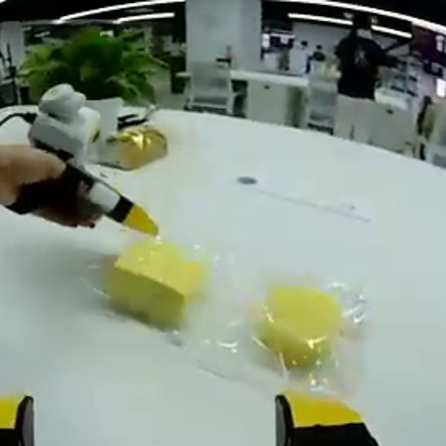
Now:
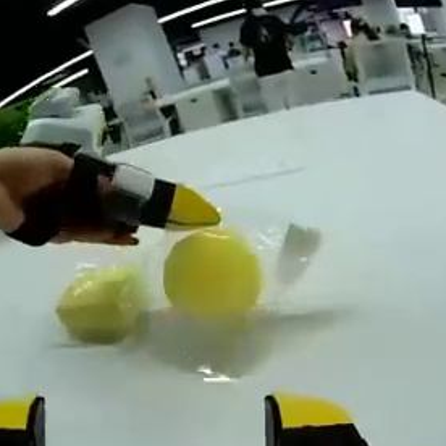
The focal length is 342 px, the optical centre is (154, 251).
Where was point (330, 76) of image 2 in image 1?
[403, 122]
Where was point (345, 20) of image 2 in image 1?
[438, 77]
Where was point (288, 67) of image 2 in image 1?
[369, 96]
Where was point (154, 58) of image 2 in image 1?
[240, 30]
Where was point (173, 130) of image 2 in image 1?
[235, 107]
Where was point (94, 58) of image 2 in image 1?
[184, 7]
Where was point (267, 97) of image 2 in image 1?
[337, 116]
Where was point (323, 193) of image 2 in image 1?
[382, 253]
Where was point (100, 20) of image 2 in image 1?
out of view
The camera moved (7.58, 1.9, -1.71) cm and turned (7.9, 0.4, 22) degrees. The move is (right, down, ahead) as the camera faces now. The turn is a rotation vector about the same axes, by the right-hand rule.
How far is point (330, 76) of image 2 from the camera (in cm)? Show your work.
Same point in image 1: (403, 122)
Lens distortion: too large to triangulate
Estimated depth ≈ 254.6 cm
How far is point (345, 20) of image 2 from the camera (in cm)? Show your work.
Same point in image 1: (438, 77)
Lens distortion: too large to triangulate
Estimated depth ≈ 236.1 cm
